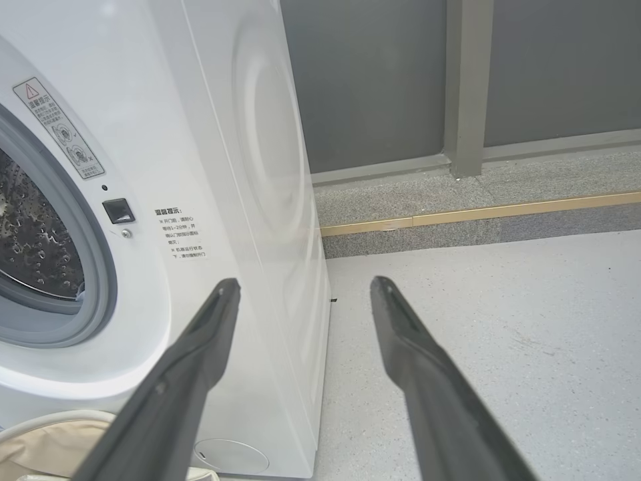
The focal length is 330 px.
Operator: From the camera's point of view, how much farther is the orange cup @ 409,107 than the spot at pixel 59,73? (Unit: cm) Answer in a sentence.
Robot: I don't see any orange cup in this image.
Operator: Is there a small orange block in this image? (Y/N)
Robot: N
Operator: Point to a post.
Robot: 463,86
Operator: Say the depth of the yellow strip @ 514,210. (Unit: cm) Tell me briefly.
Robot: 90.9 cm, roughly.
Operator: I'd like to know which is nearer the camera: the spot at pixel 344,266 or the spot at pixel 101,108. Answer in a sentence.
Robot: The closer one is the spot at pixel 101,108.
